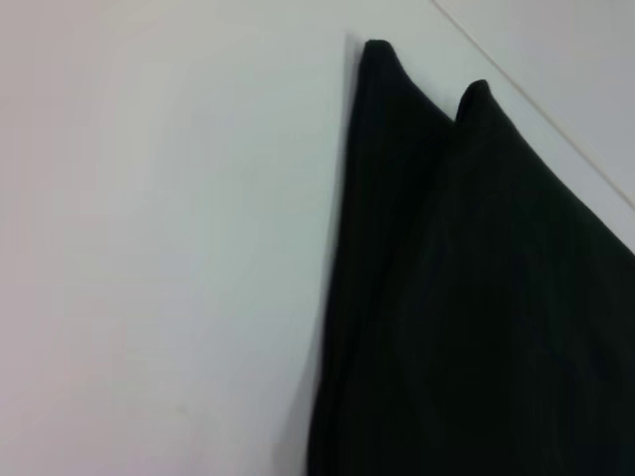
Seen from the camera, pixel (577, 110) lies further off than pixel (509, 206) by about 14.2 cm.
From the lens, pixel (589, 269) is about 36.8 cm away.
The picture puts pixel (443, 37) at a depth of 34.6 cm.
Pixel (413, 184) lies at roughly 27.0 cm from the camera.
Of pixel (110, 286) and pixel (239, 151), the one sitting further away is pixel (239, 151).
